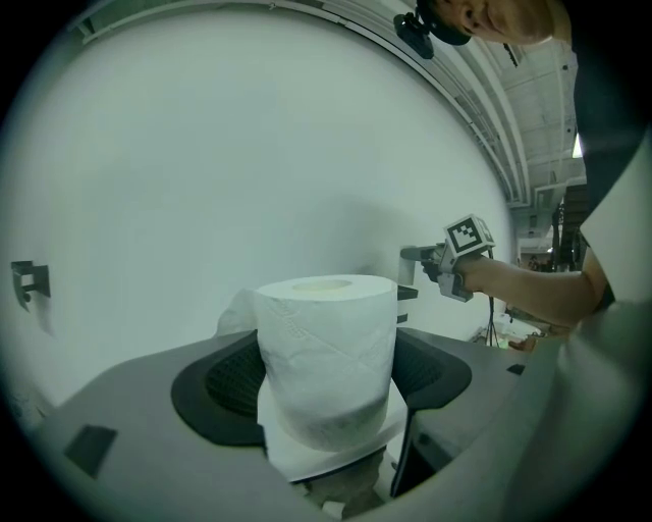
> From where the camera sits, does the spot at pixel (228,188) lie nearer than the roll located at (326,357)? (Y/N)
N
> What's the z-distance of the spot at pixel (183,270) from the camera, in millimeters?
approx. 243 mm
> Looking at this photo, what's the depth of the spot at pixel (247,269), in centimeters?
approx. 29.6 cm
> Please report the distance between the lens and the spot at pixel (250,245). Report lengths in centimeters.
approx. 29.7 cm
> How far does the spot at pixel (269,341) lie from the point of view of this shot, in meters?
approx. 0.061 m
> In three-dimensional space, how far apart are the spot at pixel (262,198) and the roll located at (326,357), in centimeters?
approx. 33.2 cm
